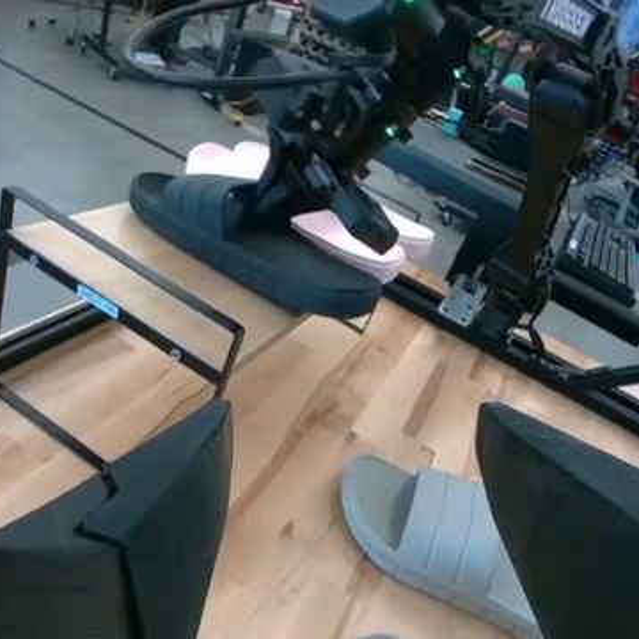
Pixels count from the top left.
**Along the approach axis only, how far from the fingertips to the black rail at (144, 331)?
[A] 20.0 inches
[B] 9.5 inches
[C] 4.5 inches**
B

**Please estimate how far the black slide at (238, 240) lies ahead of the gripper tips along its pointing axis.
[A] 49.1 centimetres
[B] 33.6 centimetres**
B

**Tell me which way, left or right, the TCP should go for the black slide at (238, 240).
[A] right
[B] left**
B

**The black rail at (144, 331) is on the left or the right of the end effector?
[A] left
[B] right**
A

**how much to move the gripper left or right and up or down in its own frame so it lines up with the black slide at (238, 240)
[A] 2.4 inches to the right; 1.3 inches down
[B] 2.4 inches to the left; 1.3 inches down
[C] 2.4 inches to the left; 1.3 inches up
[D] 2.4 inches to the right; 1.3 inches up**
B

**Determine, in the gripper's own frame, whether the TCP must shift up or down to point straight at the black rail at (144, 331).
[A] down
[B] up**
A

